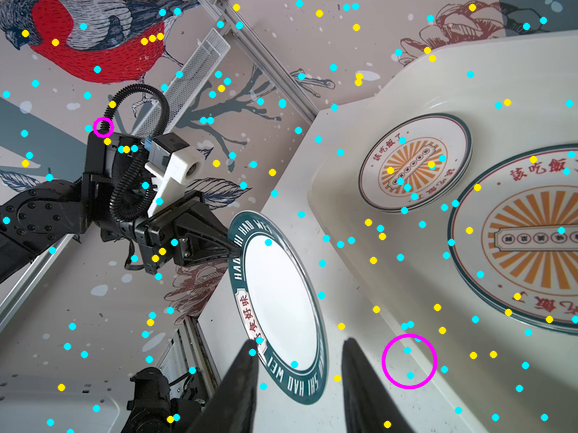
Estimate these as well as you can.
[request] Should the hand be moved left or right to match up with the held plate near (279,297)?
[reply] Left.
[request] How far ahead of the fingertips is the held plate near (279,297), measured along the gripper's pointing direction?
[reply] 132 mm.
